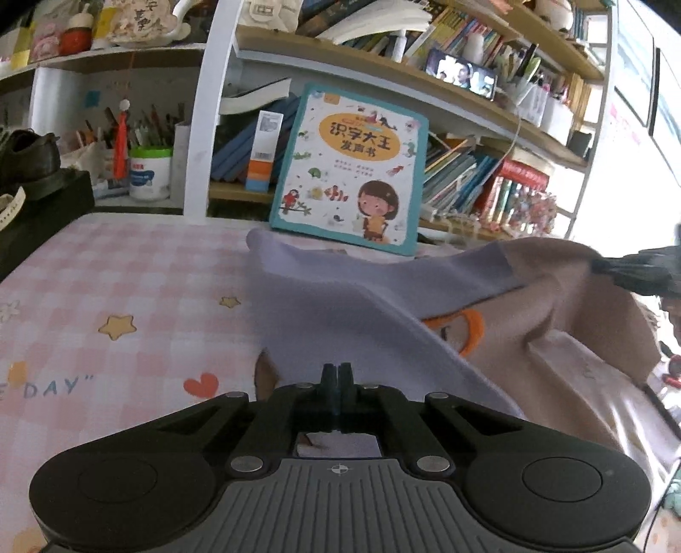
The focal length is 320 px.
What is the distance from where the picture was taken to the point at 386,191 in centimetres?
51.8

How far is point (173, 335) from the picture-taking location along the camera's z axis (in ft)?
0.761

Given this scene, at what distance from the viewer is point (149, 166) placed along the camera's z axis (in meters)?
0.468

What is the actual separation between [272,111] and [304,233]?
0.780 feet

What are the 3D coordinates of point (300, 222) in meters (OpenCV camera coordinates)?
(-0.064, -0.112, 0.486)

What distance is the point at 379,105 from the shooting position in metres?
0.516

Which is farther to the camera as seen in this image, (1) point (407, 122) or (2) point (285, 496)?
(1) point (407, 122)

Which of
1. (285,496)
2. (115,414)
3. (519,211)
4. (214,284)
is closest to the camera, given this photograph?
(285,496)

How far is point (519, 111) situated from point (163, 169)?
730 millimetres

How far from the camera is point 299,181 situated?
0.487 meters

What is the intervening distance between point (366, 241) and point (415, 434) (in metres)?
0.454

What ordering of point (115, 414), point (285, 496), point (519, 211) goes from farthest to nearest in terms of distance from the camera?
1. point (519, 211)
2. point (115, 414)
3. point (285, 496)

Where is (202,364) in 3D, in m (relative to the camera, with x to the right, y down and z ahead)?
(-0.102, 0.051, 0.214)

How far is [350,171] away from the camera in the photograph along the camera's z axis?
1.656 ft

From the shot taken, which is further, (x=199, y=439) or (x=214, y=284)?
(x=214, y=284)

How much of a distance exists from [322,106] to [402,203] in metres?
0.225

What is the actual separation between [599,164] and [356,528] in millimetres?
1030

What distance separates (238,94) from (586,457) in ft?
1.932

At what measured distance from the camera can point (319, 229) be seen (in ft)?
1.612

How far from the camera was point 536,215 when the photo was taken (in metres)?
0.725

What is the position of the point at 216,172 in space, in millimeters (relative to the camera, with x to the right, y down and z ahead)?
(-235, -229, 535)

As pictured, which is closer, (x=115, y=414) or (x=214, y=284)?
(x=115, y=414)

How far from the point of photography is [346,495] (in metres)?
0.050
